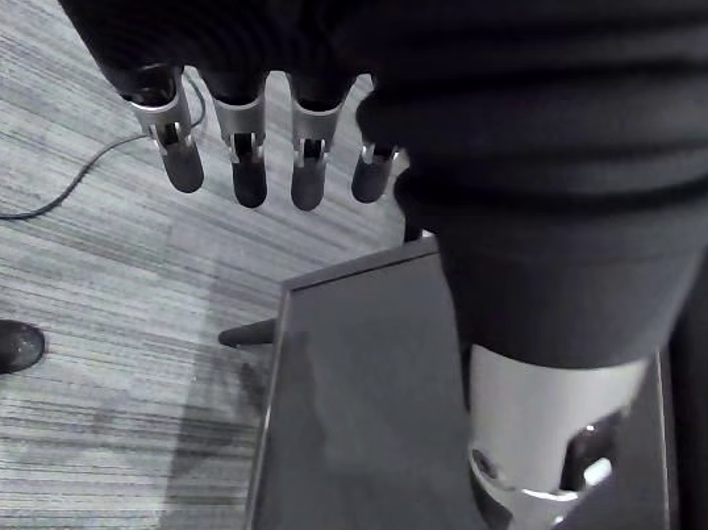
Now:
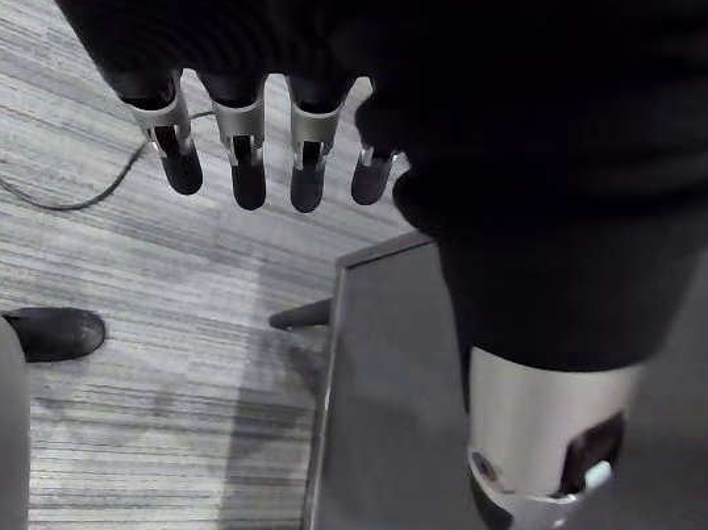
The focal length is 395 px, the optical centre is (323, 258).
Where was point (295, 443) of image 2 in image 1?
[239, 461]
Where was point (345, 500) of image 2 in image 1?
[283, 514]
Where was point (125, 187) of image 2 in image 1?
[74, 199]
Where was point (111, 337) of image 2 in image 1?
[50, 351]
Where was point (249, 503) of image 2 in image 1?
[188, 522]
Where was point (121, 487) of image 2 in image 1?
[53, 507]
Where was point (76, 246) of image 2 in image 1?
[18, 257]
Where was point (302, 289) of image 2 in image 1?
[252, 308]
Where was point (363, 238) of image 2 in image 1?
[313, 261]
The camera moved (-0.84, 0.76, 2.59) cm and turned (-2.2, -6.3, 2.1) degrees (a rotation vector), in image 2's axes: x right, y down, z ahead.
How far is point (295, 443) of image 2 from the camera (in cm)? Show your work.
In image 1: (239, 461)
Lens distortion: small
With the camera's turn undone = (239, 461) rotated by (2.2, 6.3, -2.1) degrees = (292, 441)
Shift in x = 292 - 295 = -3 px, too small to triangulate
Estimated depth ≈ 65.9 cm
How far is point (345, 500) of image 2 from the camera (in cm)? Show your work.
In image 1: (283, 514)
Lens distortion: small
With the camera's turn undone = (283, 514) rotated by (2.2, 6.3, -2.1) degrees = (336, 493)
Shift in x = 336 - 345 = -9 px, too small to triangulate
Estimated depth ≈ 38.8 cm
